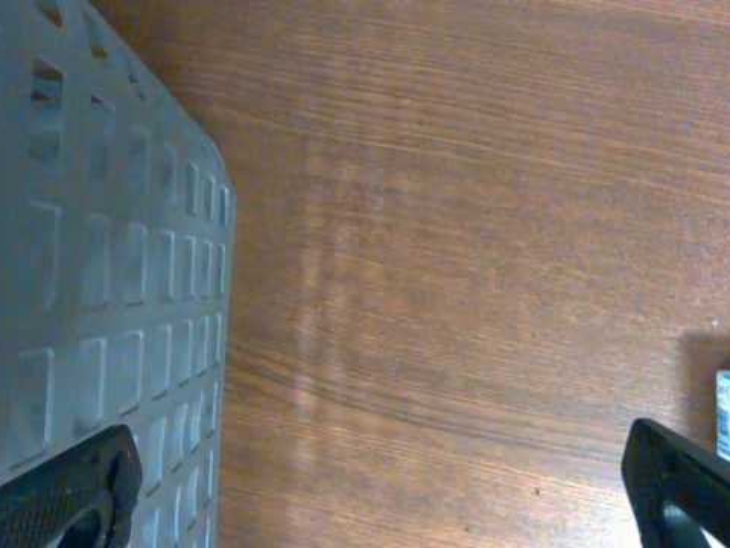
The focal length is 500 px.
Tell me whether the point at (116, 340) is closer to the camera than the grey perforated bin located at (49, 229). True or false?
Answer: false
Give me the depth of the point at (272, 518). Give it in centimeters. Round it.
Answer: 31
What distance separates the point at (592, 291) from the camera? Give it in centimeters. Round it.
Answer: 29
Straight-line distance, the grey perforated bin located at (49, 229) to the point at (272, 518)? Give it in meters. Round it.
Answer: 0.25
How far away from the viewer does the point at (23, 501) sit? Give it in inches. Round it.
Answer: 3
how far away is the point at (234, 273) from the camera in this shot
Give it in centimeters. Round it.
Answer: 32
